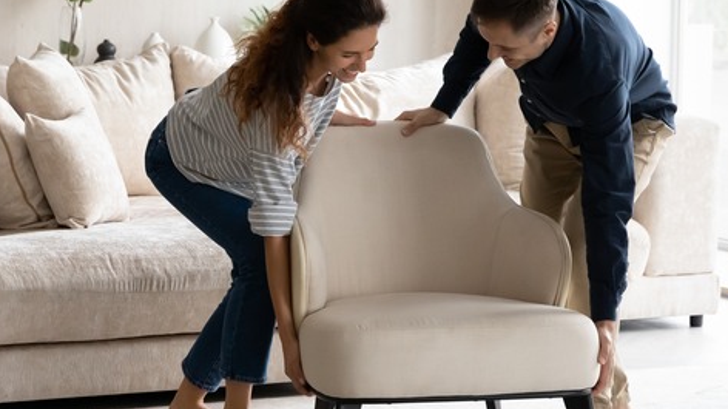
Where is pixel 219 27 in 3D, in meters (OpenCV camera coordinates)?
(-0.61, -0.75, 6.44)

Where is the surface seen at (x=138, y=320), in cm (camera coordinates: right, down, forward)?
(-55, 28, 368)

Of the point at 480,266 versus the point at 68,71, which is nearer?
the point at 480,266

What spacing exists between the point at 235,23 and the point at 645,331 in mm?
2603

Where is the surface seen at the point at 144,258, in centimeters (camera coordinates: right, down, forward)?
(-54, 13, 370)

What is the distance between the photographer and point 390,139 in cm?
330

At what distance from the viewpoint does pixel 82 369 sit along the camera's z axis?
12.0 feet

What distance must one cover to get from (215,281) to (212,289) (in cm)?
2

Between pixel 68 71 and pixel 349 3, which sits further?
pixel 68 71

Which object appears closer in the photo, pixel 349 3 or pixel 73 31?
pixel 349 3

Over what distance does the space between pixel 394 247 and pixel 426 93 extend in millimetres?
1772

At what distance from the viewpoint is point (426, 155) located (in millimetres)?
3313

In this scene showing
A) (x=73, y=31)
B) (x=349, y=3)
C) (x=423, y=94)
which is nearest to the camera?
(x=349, y=3)

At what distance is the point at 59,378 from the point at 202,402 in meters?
0.37

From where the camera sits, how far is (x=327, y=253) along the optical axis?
3189mm

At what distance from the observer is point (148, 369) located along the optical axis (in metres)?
3.72

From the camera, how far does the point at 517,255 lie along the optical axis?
321 centimetres

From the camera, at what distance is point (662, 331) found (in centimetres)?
479

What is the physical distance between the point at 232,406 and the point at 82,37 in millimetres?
3332

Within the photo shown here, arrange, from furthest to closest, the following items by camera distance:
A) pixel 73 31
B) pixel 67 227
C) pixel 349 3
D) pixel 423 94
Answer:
pixel 73 31 → pixel 423 94 → pixel 67 227 → pixel 349 3

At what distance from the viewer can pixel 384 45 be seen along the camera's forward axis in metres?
6.96

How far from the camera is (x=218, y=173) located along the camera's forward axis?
10.7ft

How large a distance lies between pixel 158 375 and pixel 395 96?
1542 mm
